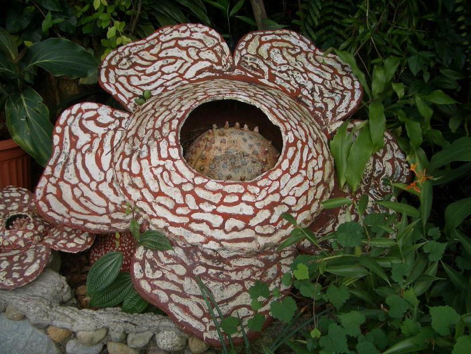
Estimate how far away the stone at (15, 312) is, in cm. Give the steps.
Endpoints: (5, 309), (23, 318)
Real size ≈ 6.1 cm
Size in the image = √((23 - 5)² + (318 - 309)²) = 20 px
Focal length ≈ 480 px
Depth = focal length × real size / size in the image = 480 × 6.1 / 20 = 146.4 cm
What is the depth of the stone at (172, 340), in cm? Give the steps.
Endpoints: (155, 340), (186, 340)
Real size ≈ 8.4 cm
Size in the image = 186 - 155 = 31 px
Depth = focal length × real size / size in the image = 480 × 8.4 / 31 = 130.1 cm
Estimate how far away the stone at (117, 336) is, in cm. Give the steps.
Endpoints: (109, 336), (126, 336)
Real size ≈ 5.0 cm
Size in the image = 126 - 109 = 17 px
Depth = focal length × real size / size in the image = 480 × 5.0 / 17 = 141.2 cm
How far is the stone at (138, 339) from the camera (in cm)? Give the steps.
Endpoints: (126, 338), (153, 335)
Real size ≈ 7.9 cm
Size in the image = √((153 - 126)² + (338 - 335)²) = 27 px
Depth = focal length × real size / size in the image = 480 × 7.9 / 27 = 140.4 cm
